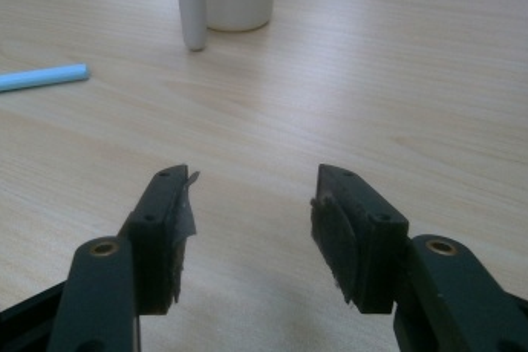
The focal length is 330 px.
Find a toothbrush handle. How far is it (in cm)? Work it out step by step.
Location: (195, 25)
Endpoints: (181, 18), (205, 16)
Size in the image = sqrt((205 - 181)^2 + (18 - 16)^2) = 24 px
Real size ≈ 1.7 cm
Depth = focal length * real size / size in the image = 330 * 1.7 / 24 = 23.4 cm
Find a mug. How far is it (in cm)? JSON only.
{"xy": [231, 8], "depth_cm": 25.6}
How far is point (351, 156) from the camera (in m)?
0.173
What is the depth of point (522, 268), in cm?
13.0
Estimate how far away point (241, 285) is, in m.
0.127
